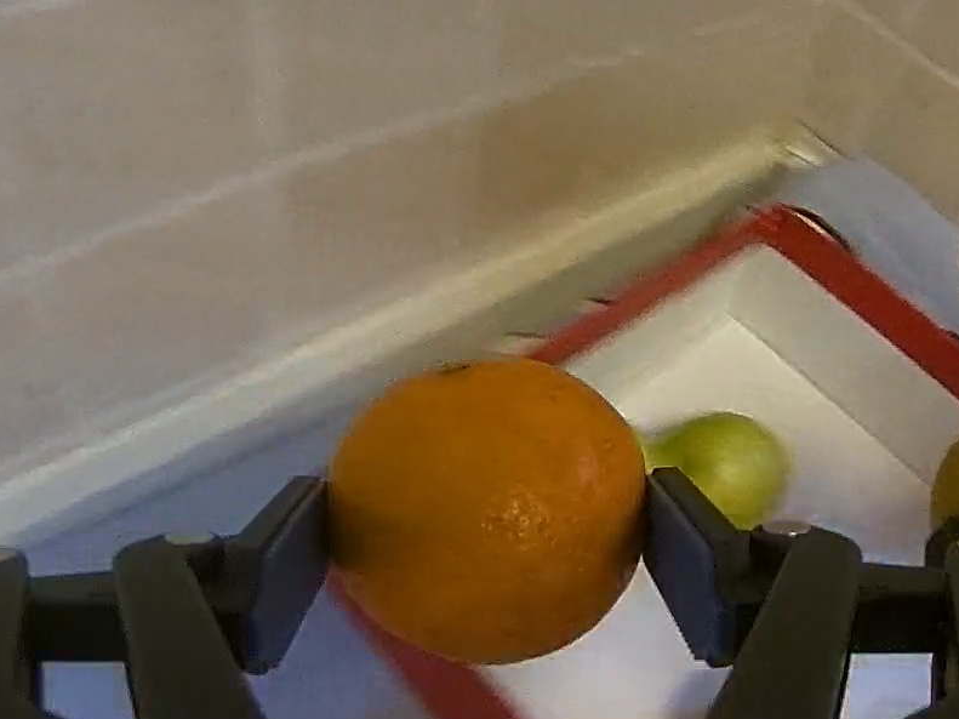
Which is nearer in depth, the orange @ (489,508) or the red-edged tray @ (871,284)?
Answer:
the orange
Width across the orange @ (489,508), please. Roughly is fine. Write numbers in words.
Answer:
five centimetres
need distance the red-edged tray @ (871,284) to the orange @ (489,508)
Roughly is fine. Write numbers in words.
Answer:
twenty-five centimetres
